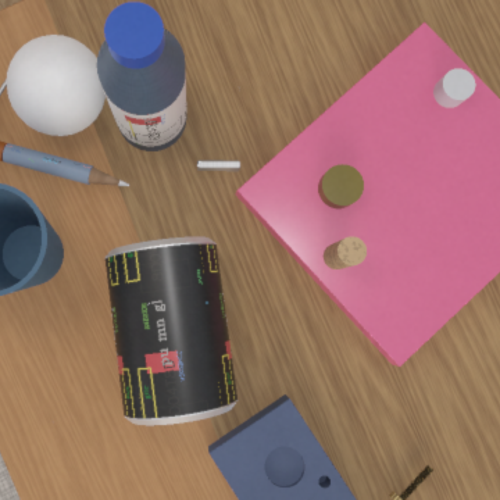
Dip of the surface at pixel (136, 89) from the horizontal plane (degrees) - 66 degrees
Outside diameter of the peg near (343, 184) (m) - 0.029 m
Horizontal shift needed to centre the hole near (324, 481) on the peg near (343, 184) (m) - 0.199 m
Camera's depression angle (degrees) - 82 degrees
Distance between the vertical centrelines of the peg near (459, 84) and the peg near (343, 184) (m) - 0.107 m
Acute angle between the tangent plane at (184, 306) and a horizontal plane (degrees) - 17 degrees
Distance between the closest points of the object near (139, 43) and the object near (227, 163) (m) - 0.022 m
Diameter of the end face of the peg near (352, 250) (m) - 0.018 m
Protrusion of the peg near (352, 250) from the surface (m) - 0.042 m
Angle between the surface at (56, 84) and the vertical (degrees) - 69 degrees
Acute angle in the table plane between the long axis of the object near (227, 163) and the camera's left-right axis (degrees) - 0 degrees
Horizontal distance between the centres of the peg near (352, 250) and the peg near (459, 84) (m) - 0.144 m
